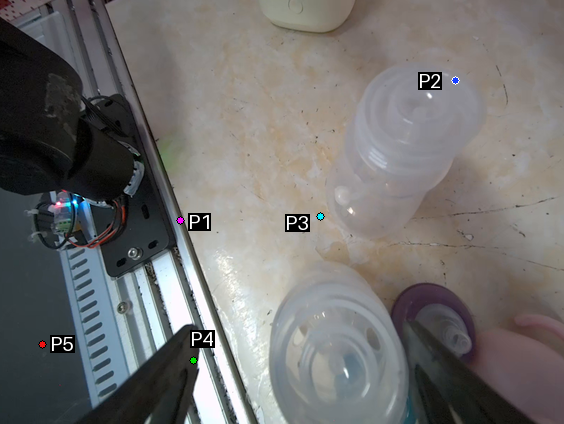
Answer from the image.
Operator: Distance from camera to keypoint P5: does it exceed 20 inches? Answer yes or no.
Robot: no
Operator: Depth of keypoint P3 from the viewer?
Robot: Around 9.4 inches.
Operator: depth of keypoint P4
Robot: It's roughly 3.8 inches from the lens.
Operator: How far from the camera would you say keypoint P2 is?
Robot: 3.9 inches.
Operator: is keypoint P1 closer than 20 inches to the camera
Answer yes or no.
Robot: yes
